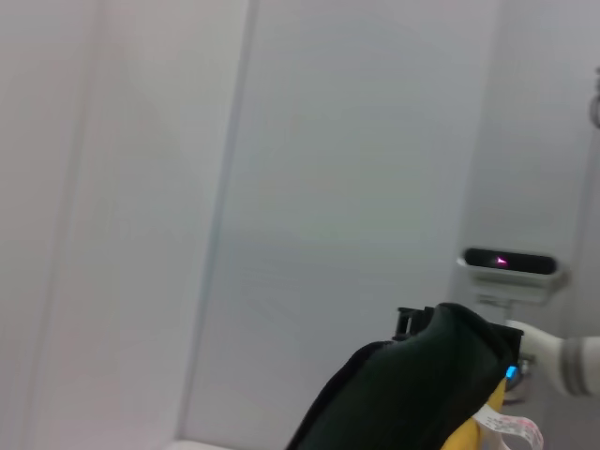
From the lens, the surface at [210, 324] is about 0.95 m away.
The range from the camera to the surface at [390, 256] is 0.95 m.
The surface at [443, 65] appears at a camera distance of 0.96 m.
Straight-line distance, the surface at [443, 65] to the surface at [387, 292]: 0.39 m.
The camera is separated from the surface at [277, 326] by 0.95 m.
